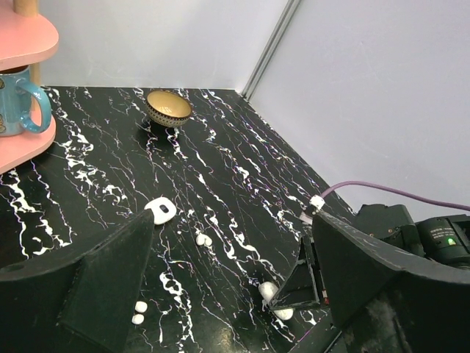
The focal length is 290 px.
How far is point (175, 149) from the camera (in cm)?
66.0
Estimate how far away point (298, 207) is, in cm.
70.7
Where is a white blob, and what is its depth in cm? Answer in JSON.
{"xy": [142, 307], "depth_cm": 38.8}
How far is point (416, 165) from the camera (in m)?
0.732
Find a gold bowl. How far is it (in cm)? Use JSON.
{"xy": [169, 109], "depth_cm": 68.7}
